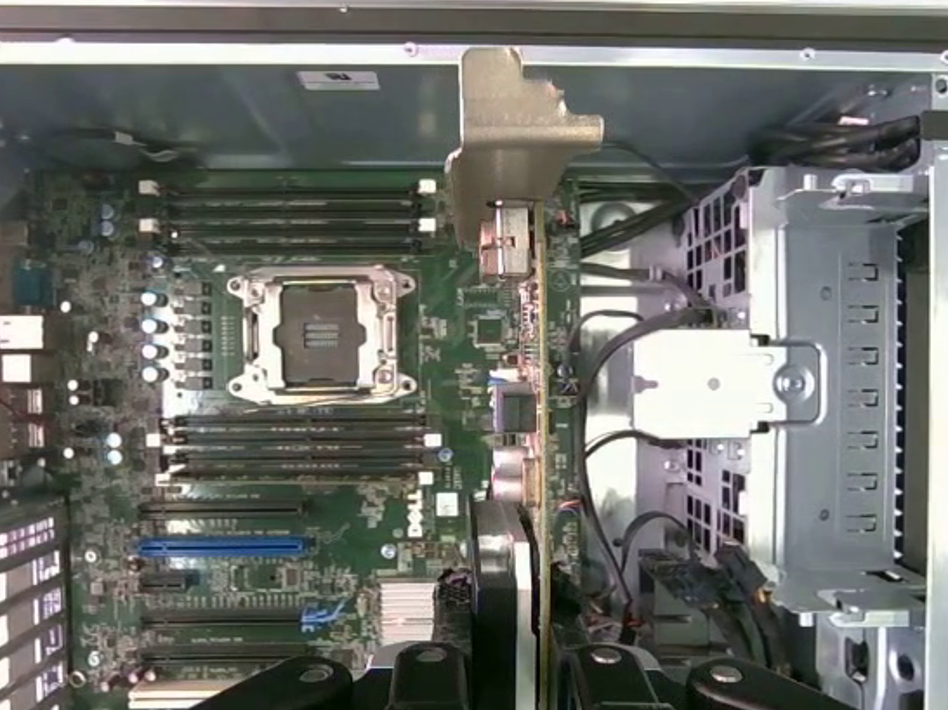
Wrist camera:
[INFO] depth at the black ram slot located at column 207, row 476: 38 cm
